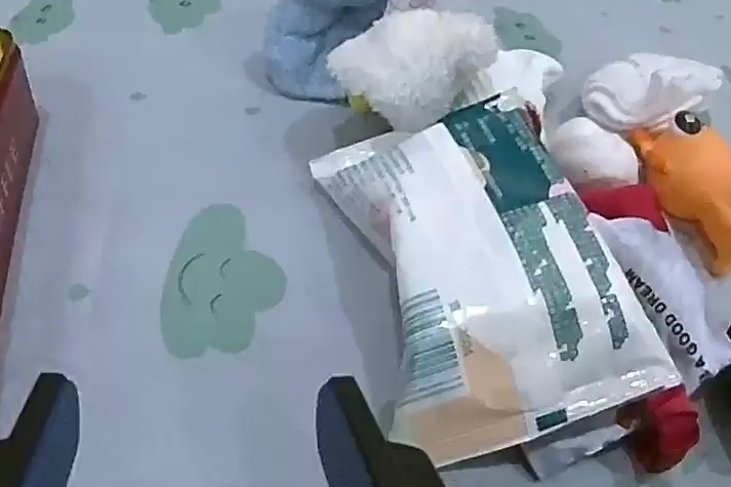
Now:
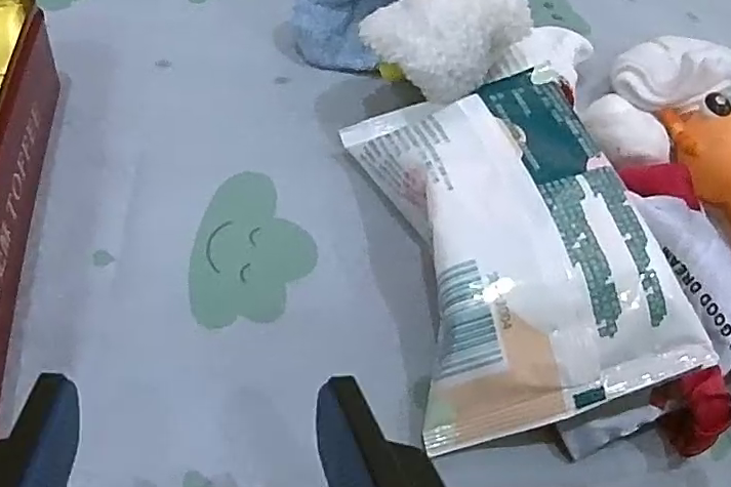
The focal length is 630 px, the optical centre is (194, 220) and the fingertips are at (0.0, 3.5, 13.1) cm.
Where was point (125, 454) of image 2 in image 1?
[105, 477]
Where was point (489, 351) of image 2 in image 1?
[451, 377]
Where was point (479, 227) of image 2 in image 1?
[441, 256]
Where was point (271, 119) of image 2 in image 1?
[242, 150]
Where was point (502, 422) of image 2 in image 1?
[467, 445]
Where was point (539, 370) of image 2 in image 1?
[500, 395]
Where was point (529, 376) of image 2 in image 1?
[490, 401]
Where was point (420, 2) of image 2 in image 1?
[385, 34]
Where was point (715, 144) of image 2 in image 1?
[683, 161]
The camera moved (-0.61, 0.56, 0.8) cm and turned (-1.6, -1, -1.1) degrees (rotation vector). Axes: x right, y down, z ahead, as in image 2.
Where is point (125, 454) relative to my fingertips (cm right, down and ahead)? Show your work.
Same point in image 1: (105, 477)
Lens distortion: too large to triangulate
Depth ≈ 17.6 cm
Right of the camera ≈ -2.0 cm
Down from the camera ≈ 6.9 cm
Offset = (right, down, depth) − fingertips = (-2.0, 6.9, 17.6) − (0.0, 3.5, 13.1) = (-2.0, 3.4, 4.5) cm
Is that point where the fingertips would close? no
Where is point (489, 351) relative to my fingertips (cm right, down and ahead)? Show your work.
Same point in image 1: (451, 377)
Lens distortion: too large to triangulate
Depth ≈ 16.2 cm
Right of the camera ≈ 8.4 cm
Down from the camera ≈ 3.7 cm
Offset = (right, down, depth) − fingertips = (8.4, 3.7, 16.2) − (0.0, 3.5, 13.1) = (8.4, 0.2, 3.1) cm
Is that point where the fingertips would close? no
